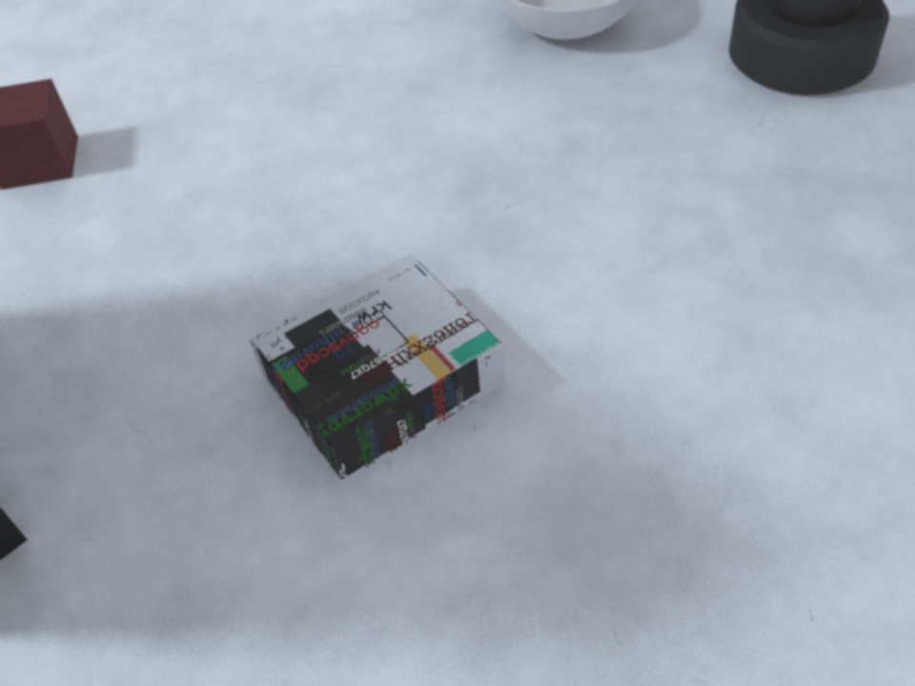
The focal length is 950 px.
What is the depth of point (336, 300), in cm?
42.4
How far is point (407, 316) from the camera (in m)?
0.414
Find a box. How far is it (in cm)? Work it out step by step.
Position in the image: (378, 364)
Endpoints: (290, 414), (464, 307)
Size in pixels = sqrt((464 - 290)**2 + (414 - 307)**2) = 204 px
Real size ~ 8.8 cm
Distance from the camera = focal length * real size / size in pixels = 950 * 8.8 / 204 = 41.0 cm
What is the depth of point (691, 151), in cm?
51.7
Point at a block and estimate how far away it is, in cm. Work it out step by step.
Position in the image: (34, 135)
Endpoints: (39, 80), (39, 183)
Size in pixels = 183 - 80 = 103 px
Real size ~ 5.8 cm
Distance from the camera = focal length * real size / size in pixels = 950 * 5.8 / 103 = 53.5 cm
